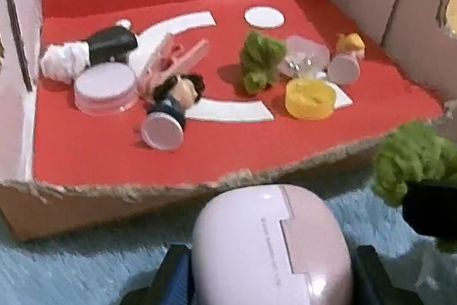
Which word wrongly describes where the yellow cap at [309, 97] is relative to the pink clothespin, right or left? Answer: Left.
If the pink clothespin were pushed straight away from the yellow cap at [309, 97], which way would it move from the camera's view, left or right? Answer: Left.
